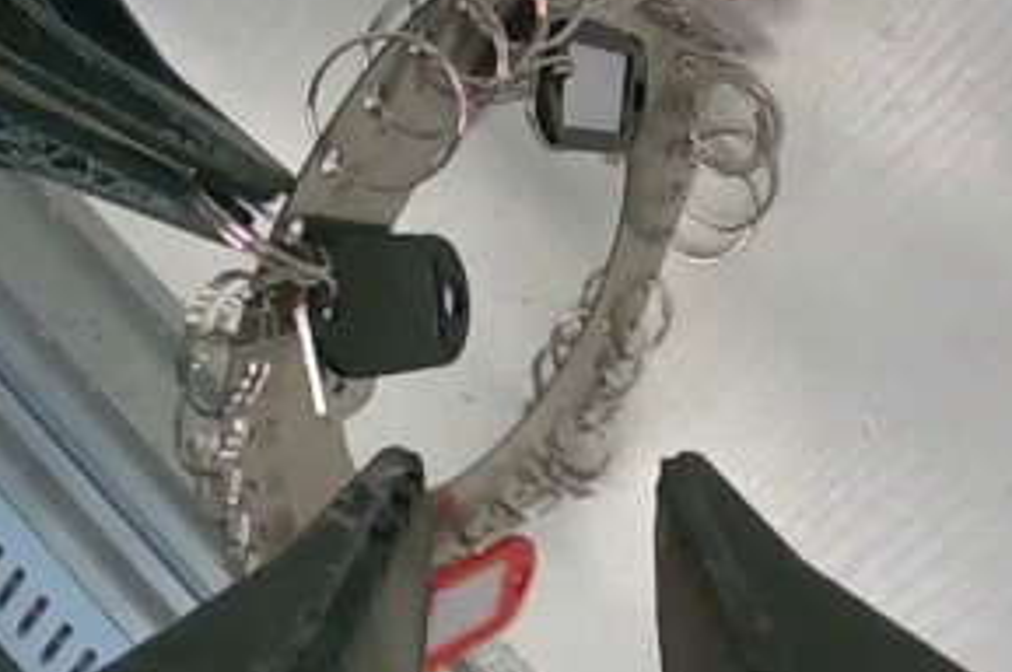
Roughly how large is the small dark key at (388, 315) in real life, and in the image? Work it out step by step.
Real size ≈ 2.1 cm
Opposite edges: (388, 232), (388, 372)
Apparent size = 372 - 232 = 140 px
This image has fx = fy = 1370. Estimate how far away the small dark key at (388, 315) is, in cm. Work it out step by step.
Depth = focal length × real size / apparent size = 1370 × 2.1 / 140 = 20.6 cm
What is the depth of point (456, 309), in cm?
21.3
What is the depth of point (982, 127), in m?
0.288
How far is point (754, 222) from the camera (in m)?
0.308
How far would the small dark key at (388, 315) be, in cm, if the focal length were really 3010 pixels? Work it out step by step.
Depth = focal length × real size / apparent size = 3010 × 2.1 / 140 = 45.1 cm
